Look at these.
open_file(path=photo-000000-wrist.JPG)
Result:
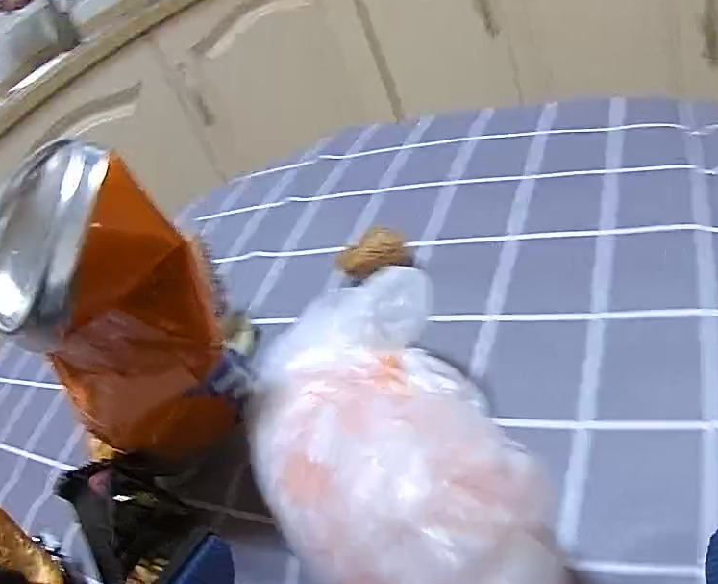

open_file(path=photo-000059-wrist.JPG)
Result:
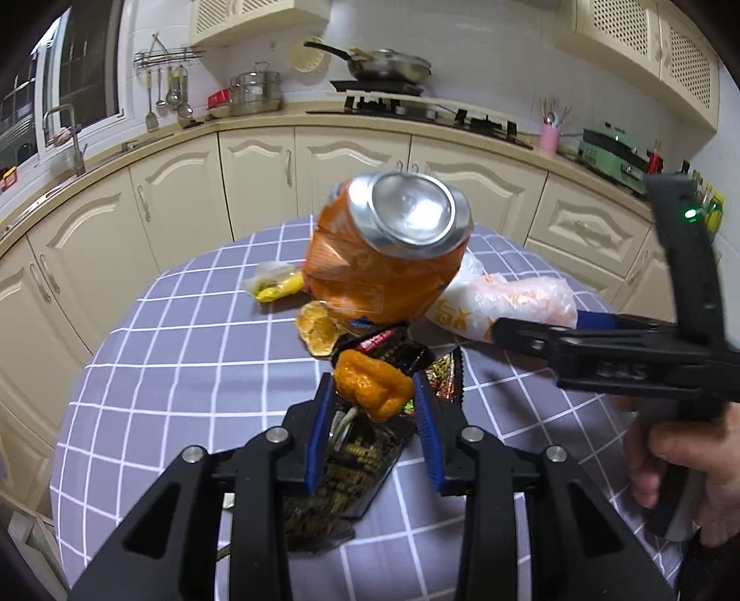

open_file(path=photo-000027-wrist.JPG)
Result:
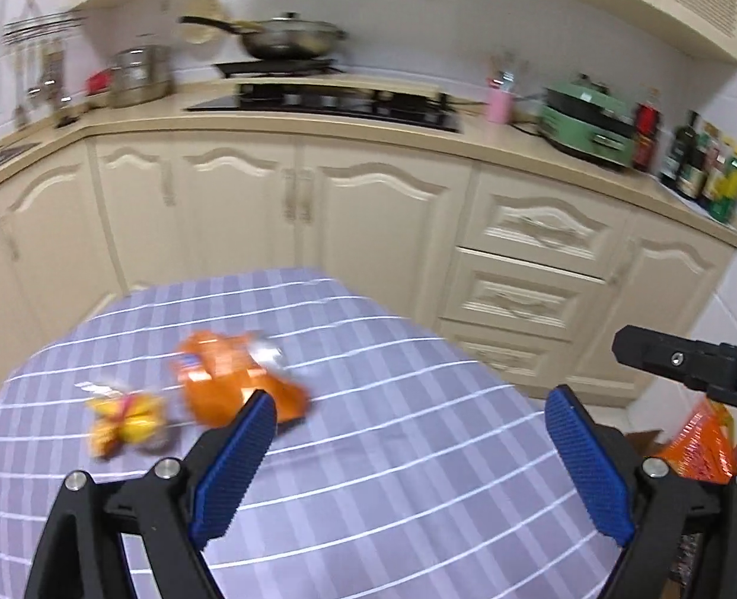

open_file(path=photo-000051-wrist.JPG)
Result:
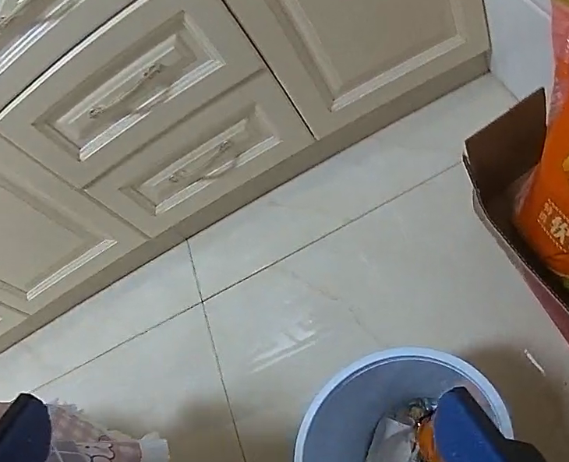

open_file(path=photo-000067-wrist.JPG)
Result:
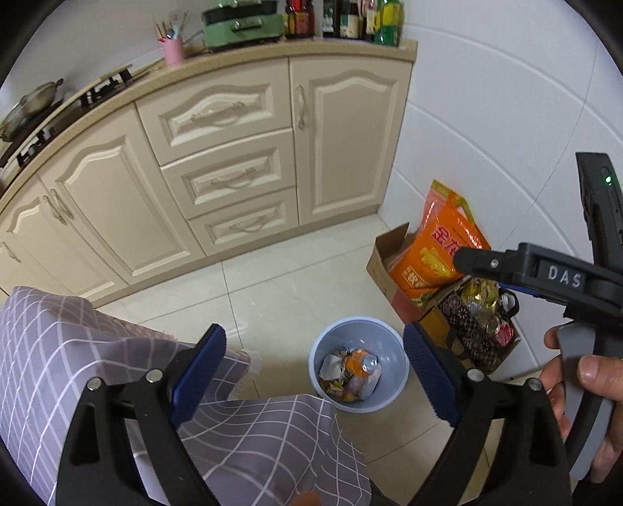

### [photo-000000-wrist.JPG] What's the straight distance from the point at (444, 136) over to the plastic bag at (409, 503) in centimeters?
23.3 cm

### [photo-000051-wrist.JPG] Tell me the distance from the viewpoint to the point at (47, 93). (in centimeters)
66.0 cm

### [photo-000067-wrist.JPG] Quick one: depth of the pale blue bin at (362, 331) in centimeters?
64.0 cm

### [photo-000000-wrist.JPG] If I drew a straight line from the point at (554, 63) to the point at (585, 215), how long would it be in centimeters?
79.8 cm

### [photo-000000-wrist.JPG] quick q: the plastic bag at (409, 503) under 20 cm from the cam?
yes

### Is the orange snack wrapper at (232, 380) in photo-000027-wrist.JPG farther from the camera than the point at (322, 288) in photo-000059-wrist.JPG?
yes

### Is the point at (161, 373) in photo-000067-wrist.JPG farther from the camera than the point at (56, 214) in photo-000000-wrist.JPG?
no

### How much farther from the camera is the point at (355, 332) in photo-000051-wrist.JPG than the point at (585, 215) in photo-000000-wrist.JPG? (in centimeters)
63.9 cm

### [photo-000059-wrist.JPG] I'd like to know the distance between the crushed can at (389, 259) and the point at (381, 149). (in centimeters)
78.1 cm

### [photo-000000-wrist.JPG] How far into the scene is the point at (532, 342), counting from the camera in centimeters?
16.8 cm

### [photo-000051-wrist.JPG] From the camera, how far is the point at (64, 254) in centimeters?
96.0 cm

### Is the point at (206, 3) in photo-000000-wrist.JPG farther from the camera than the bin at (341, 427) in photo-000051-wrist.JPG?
yes

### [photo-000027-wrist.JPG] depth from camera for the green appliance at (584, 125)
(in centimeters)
71.3 cm

